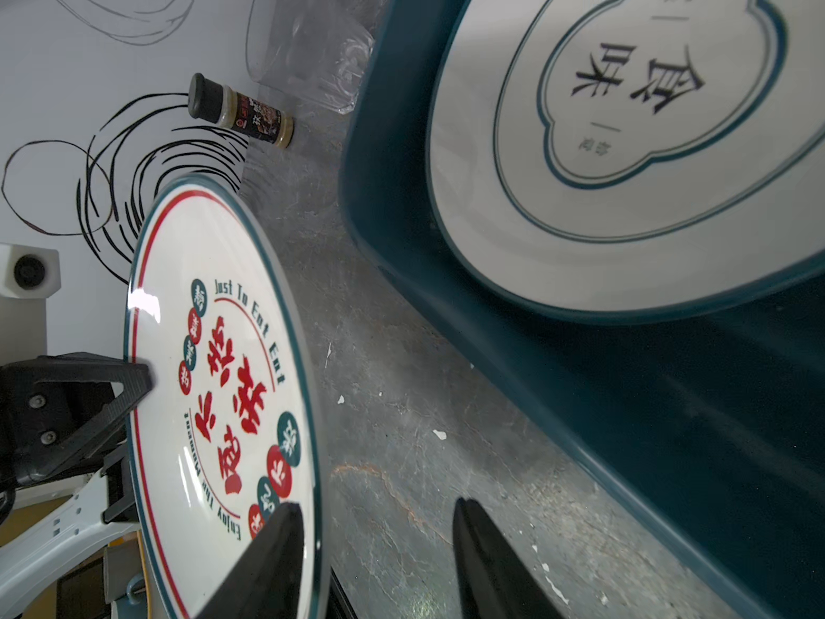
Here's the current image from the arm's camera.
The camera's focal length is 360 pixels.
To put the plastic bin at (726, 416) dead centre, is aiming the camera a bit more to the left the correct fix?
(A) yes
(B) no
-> B
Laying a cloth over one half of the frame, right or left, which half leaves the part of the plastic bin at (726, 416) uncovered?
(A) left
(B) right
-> A
